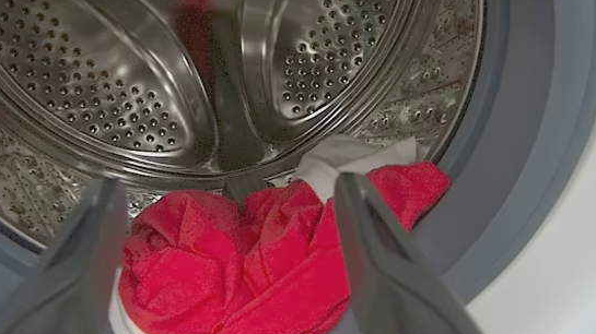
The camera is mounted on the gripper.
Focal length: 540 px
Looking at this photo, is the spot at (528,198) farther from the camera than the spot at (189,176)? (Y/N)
N
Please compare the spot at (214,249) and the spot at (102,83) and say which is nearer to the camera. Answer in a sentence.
The spot at (214,249) is closest.
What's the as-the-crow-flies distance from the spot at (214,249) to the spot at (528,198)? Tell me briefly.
Just about 18.0 centimeters.
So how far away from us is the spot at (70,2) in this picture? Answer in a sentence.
The depth is 51.3 centimeters.
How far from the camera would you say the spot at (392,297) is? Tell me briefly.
8.2 centimeters, roughly.
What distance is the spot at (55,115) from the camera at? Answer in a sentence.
The camera is 57.2 centimeters from the spot at (55,115).
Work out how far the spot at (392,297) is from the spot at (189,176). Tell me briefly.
About 57.3 centimeters, straight-line.
